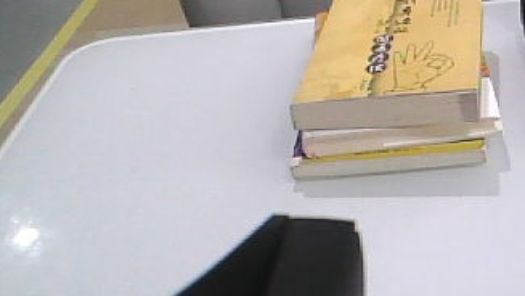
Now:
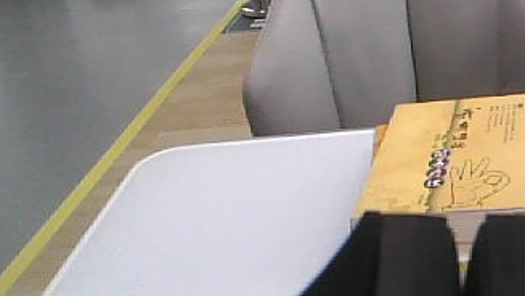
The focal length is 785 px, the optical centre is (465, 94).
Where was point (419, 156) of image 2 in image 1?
[361, 42]
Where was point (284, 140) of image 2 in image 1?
[221, 30]
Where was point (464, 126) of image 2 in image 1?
[408, 11]
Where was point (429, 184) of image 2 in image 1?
[371, 69]
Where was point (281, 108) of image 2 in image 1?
out of view
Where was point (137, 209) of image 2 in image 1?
[68, 102]
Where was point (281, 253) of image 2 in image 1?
[222, 142]
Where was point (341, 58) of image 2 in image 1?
out of view
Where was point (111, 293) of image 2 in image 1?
[45, 186]
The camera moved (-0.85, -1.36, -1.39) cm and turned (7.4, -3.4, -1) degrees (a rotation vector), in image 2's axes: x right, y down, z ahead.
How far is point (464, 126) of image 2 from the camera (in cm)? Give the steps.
In image 1: (408, 11)
Lens distortion: small
With the camera's turn undone = (408, 11) rotated by (-7.4, 3.4, 1) degrees = (455, 112)
Disparity in y = 112 - 126 = -14 px
Pixels from centre = 112 - 94 = 18 px
Depth = (focal length * move down - pixels from centre * move ahead) / disparity = (785 * (-1.36) - 18 * (-1.39)) / (-14) = (-1067.6 - (-25.02)) / (-14) = -1042.58 / (-14) = 74.5 cm
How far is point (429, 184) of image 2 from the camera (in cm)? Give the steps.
In image 1: (371, 69)
Lens distortion: small
With the camera's turn undone = (371, 69) rotated by (-7.4, 3.4, 1) degrees = (417, 169)
Disparity in y = 169 - 184 = -15 px
Pixels from centre = 169 - 94 = 75 px
Depth = (focal length * move down - pixels from centre * move ahead) / disparity = (785 * (-1.36) - 75 * (-1.39)) / (-15) = (-1067.6 - (-104.25)) / (-15) = -963.35 / (-15) = 64.2 cm
